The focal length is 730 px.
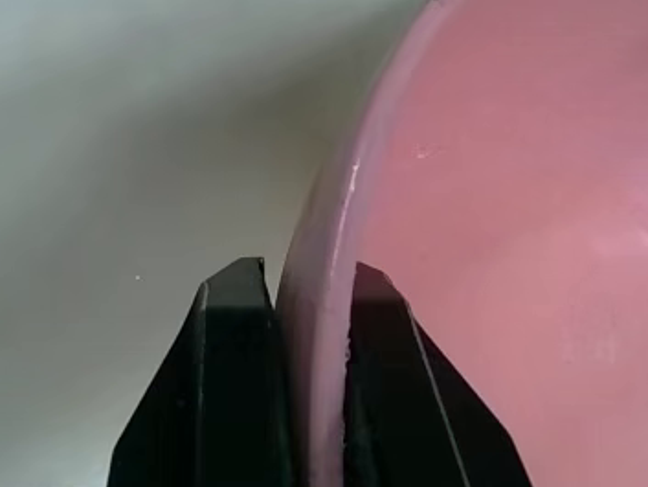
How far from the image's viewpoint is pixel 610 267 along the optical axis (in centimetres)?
15.2

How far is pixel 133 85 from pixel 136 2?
0.111 feet

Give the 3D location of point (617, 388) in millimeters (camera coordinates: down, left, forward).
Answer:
(29, -59, 152)

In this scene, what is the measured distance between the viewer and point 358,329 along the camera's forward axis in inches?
2.91

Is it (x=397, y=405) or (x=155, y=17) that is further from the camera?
(x=155, y=17)

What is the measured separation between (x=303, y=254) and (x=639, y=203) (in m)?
0.103

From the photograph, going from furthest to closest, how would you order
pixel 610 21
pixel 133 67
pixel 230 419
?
1. pixel 133 67
2. pixel 610 21
3. pixel 230 419

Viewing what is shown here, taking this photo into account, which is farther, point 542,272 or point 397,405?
point 542,272

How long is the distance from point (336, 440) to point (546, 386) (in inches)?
3.51

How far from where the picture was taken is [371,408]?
6.6cm

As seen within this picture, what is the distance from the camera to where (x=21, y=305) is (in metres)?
0.216

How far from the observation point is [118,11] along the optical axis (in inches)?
10.00

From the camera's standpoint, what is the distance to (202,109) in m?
0.256

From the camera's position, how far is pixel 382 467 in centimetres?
6.2

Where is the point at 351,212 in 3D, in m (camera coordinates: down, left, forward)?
(-0.003, -0.003, 0.071)

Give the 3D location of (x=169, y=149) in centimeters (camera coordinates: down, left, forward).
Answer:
(-3.3, 5.4, 24.7)

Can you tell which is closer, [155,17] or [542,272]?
[542,272]

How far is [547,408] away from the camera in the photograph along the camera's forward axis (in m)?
0.145

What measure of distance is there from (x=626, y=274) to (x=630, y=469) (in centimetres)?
3.9

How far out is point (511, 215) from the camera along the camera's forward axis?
0.141 m

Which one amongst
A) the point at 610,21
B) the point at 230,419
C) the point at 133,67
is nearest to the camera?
the point at 230,419

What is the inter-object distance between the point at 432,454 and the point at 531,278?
0.287 ft
